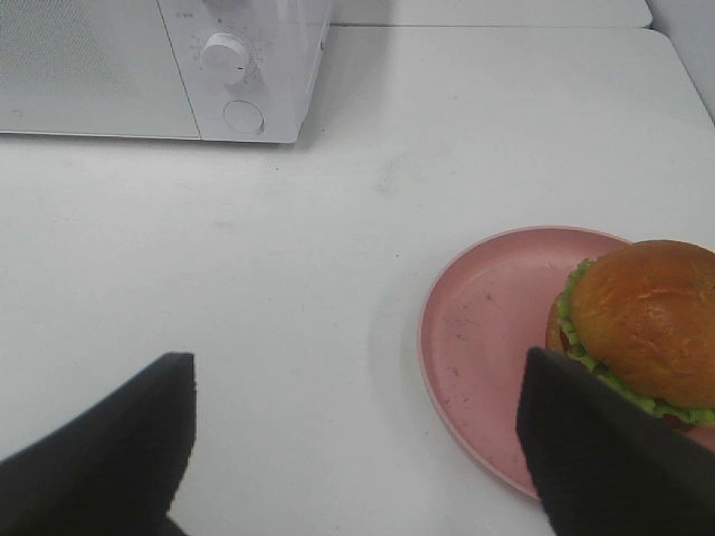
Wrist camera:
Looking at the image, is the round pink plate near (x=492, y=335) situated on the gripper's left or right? right
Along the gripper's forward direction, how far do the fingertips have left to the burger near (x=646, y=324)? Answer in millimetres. 158 mm
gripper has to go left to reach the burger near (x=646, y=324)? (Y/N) N
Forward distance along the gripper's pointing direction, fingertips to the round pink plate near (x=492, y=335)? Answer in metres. 0.246 m
